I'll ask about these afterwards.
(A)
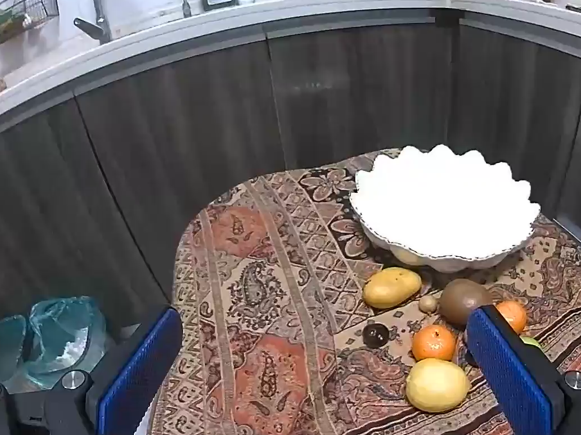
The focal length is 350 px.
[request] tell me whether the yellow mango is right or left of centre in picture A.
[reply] right
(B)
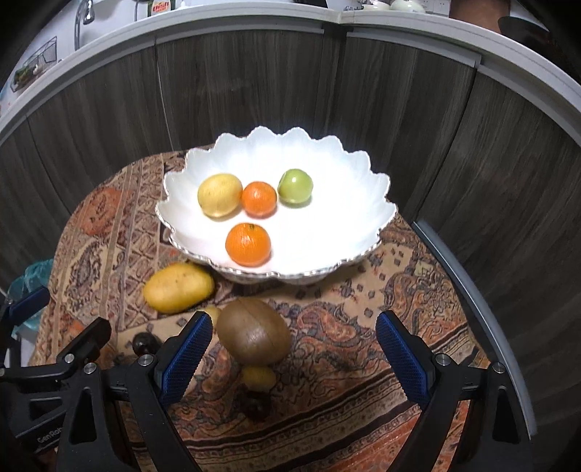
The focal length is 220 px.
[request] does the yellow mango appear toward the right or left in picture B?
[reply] left
